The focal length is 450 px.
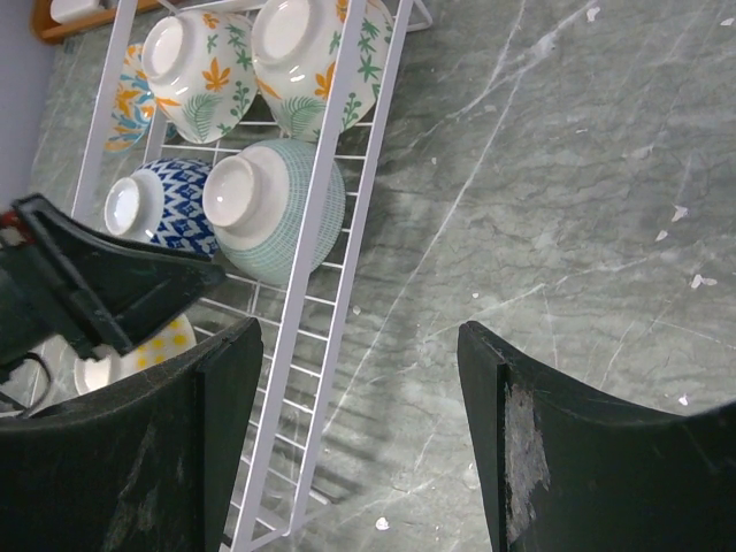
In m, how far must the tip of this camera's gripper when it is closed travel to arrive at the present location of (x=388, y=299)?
0.200

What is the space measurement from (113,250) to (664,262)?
12.82 inches

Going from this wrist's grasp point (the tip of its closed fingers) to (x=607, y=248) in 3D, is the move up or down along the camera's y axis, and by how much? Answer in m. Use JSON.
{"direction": "up", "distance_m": 0.032}

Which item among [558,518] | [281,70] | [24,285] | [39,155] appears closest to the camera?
[558,518]

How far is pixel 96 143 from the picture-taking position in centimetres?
39.5

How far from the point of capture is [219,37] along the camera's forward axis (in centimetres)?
36.2

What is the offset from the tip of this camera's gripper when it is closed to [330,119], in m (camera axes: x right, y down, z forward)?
(-0.024, -0.107, 0.115)

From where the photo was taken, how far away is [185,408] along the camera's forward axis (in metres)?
0.088

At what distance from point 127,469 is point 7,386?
763mm

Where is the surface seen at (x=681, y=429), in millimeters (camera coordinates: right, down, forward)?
(29, 15, 42)

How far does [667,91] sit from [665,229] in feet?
0.280

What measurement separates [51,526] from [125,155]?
59.4 centimetres

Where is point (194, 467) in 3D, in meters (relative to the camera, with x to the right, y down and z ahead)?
(-0.038, 0.040, 0.093)

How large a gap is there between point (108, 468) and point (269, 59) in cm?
30.3

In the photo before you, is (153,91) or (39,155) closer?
(153,91)

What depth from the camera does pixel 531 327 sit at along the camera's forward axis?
29.5 cm

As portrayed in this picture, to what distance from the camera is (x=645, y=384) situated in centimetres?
26.0

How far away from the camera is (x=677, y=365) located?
253mm

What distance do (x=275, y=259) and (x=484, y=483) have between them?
22.5 cm

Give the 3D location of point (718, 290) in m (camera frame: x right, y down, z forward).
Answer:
(0.189, 0.010, 0.248)

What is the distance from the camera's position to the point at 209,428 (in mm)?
101

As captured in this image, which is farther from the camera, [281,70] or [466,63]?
[466,63]

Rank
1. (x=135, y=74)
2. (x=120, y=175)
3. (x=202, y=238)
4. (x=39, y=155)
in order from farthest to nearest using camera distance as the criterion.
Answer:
(x=39, y=155) → (x=120, y=175) → (x=135, y=74) → (x=202, y=238)

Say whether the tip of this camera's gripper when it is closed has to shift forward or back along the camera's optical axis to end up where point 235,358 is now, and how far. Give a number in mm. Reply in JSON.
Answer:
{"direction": "back", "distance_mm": 30}

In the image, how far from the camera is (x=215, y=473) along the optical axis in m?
0.105

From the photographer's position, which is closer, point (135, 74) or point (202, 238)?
point (202, 238)

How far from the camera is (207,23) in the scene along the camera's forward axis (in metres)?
0.362
